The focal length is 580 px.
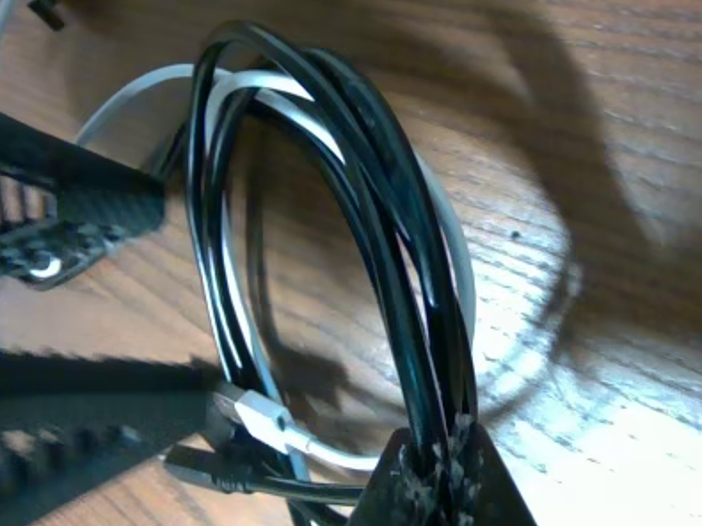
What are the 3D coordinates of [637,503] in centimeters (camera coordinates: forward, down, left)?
(10.9, 4.9, -5.8)

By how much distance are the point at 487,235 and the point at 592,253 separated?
23mm

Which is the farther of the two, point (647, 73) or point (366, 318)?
point (366, 318)

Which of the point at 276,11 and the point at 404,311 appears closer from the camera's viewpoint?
the point at 404,311

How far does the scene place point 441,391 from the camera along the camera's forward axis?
0.279 ft

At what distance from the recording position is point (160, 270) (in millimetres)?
195

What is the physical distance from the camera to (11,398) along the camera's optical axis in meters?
0.091

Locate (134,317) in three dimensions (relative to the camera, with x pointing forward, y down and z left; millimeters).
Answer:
(209, 19, 73)

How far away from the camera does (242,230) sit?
0.550 ft

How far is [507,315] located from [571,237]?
0.073 ft

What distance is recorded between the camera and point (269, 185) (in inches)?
6.24

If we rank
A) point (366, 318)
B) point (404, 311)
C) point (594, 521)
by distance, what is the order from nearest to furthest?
point (404, 311)
point (594, 521)
point (366, 318)

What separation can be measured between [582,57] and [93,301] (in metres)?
0.188

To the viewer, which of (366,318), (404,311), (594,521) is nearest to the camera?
(404,311)

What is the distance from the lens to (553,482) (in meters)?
0.120

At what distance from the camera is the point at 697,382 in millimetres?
99

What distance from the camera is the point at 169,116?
17.9 centimetres

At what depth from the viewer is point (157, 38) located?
0.581ft

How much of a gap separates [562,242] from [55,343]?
211mm

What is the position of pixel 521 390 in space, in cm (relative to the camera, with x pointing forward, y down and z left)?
(12.1, 2.8, -3.7)

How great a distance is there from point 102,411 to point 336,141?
59 millimetres

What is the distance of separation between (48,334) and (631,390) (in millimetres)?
226

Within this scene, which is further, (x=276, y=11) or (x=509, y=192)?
(x=276, y=11)
